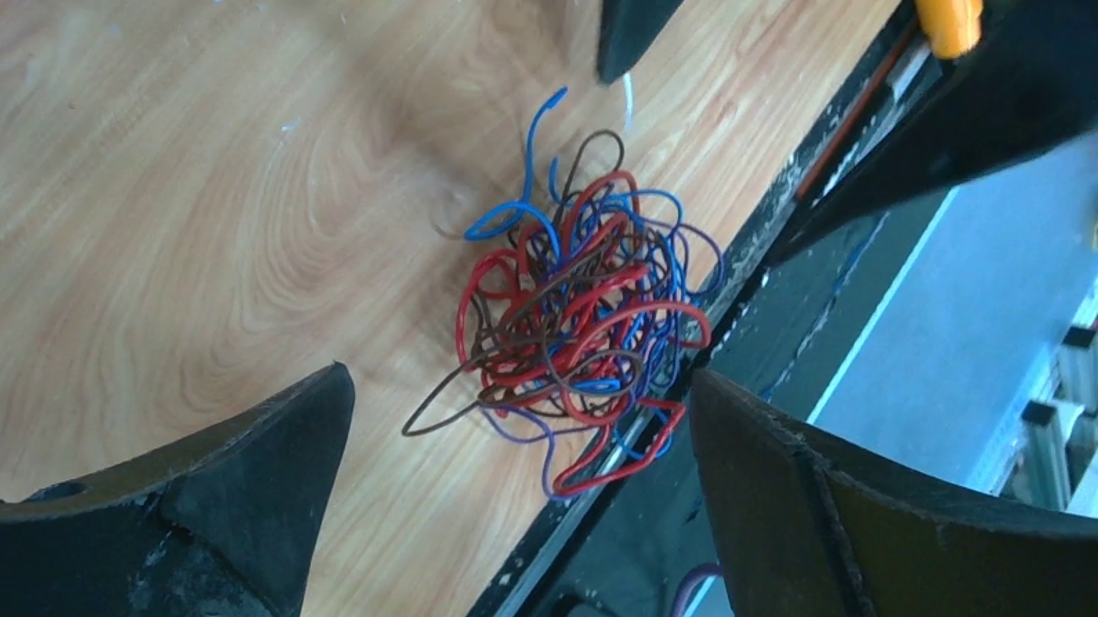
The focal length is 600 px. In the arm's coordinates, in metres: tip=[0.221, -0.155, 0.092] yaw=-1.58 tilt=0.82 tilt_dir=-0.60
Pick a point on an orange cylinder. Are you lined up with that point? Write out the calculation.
Orange cylinder: at (953, 25)
Going straight down, the gripper lands at: (394, 306)
Error right in the image ≈ 0.351 m
Error up in the image ≈ 0.139 m
Image right, in the arm's axes = (cos(yaw), sin(yaw)) = (cos(-1.58), sin(-1.58)) = (-0.009, -1.000)
Image up, in the arm's axes = (-sin(yaw), cos(yaw)) = (1.000, -0.009)
Move = error right × image right + error up × image up = 0.351 × (-0.009, -1.000) + 0.139 × (1.000, -0.009) = (0.136, -0.352) m
Target = tip + move = (0.221, -0.155) + (0.136, -0.352) = (0.357, -0.507) m
Distance to move = √(0.136² + (-0.352)²) = 0.377 m
Lined up (within 0.02 m)? 0.377 ≥ 0.02, so no
